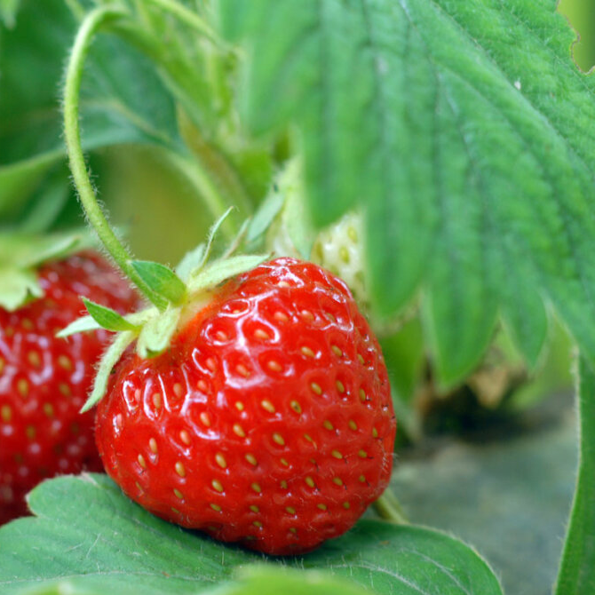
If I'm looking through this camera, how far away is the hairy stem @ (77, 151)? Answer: 15.1 cm
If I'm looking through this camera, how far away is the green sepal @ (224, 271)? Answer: 14.7 cm
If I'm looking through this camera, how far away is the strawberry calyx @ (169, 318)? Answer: 14.7 cm
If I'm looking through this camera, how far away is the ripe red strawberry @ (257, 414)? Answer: 14.1 cm
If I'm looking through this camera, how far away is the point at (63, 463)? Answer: 17.4 cm
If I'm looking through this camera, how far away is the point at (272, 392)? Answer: 14.1 cm
